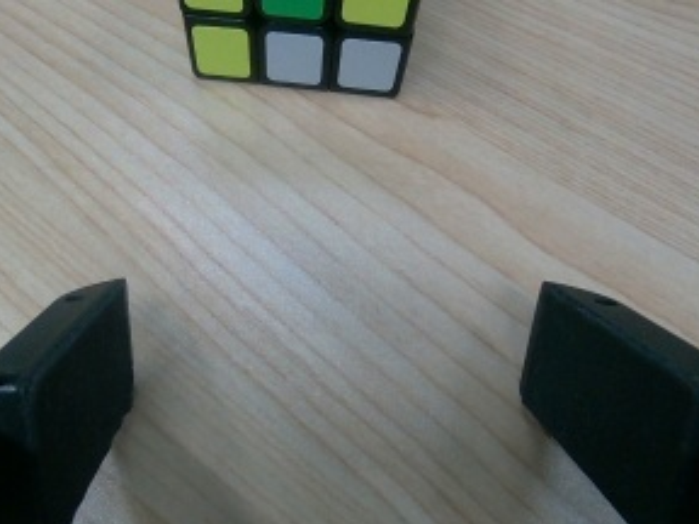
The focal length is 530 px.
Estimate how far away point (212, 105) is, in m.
0.138
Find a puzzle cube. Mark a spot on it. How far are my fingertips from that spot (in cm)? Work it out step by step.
Where the fingertips would meet: at (317, 321), depth ≈ 11.2 cm
Puzzle cube: at (331, 44), depth ≈ 12.9 cm
Forward = object depth - fingertip depth = 12.9 - 11.2 = 1.7 cm
Right of the fingertips ≈ 0.5 cm
Down from the fingertips ≈ -6.7 cm
Distance = √(forward² + right² + down²) = √(1.7² + 0.5² + (-6.7)²) = 6.9 cm
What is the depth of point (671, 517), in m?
0.064
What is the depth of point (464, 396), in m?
0.101
